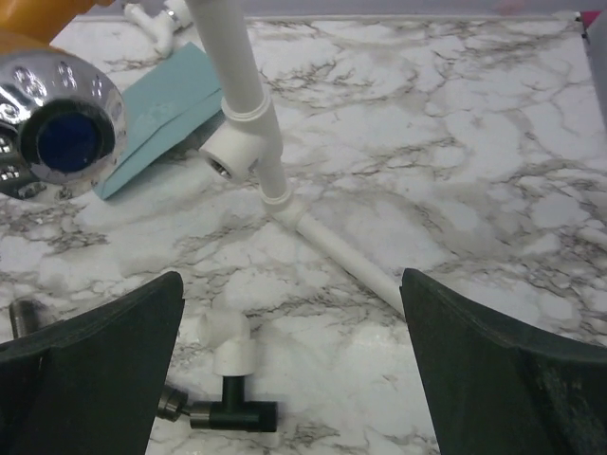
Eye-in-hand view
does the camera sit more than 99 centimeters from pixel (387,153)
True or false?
false
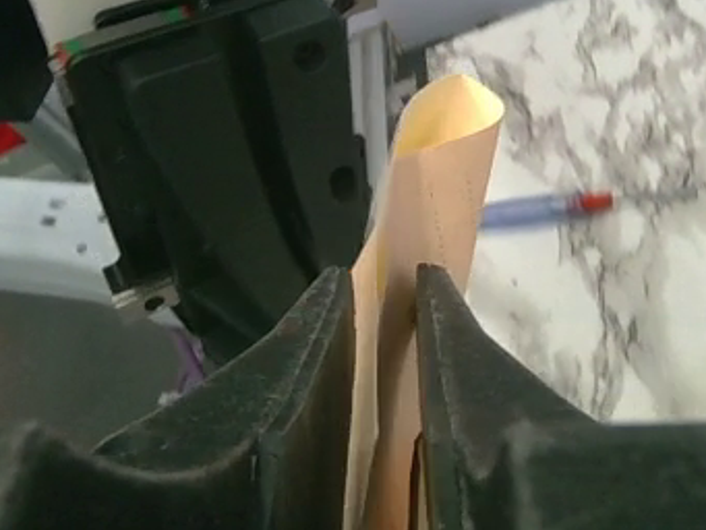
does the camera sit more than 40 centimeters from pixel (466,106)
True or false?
false
